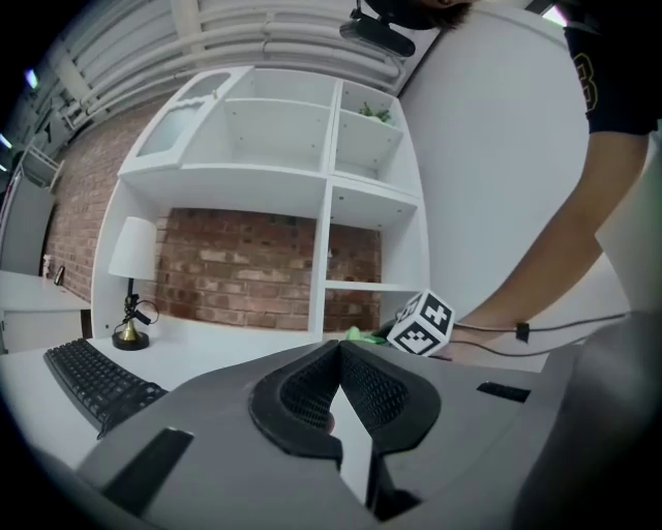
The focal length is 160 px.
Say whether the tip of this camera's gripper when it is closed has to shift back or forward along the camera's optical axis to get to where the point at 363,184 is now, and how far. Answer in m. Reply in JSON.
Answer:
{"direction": "forward", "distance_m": 0.259}

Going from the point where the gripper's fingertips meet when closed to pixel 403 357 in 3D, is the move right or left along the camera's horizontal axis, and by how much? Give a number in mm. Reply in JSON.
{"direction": "right", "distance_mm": 33}

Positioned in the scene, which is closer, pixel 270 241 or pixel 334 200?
pixel 334 200

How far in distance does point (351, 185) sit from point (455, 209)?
0.596m

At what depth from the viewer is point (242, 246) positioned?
56.4 centimetres

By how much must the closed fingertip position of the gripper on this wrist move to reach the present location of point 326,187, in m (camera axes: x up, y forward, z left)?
(0.233, 0.238, 0.024)

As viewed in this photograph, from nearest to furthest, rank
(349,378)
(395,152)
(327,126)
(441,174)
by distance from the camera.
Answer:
(349,378)
(327,126)
(395,152)
(441,174)

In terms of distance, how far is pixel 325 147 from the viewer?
371 mm

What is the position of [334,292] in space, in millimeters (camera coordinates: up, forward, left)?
(-116, 620, -6)

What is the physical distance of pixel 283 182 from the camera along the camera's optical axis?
14.54 inches

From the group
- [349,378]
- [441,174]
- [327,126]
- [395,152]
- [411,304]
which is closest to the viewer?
[349,378]

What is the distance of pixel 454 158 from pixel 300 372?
1.008m

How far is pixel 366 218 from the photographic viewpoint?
0.521 meters

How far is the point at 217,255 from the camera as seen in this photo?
0.537 metres

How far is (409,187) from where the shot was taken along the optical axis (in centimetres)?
44.9

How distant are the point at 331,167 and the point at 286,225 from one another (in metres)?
0.331

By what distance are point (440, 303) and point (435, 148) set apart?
988mm

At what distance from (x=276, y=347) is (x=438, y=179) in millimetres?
1090

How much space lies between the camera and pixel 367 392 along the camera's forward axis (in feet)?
0.236

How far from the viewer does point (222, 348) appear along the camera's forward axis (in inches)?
16.76

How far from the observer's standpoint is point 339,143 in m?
0.545

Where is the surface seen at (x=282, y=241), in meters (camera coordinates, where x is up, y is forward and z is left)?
(0.088, 0.603, 0.200)

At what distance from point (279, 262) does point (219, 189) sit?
328mm

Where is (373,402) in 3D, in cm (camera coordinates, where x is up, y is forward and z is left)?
(-7.5, 6.6, -2.2)

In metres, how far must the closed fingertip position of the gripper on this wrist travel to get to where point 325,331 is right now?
0.526

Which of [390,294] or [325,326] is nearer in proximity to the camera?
[390,294]

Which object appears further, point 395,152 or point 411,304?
point 395,152
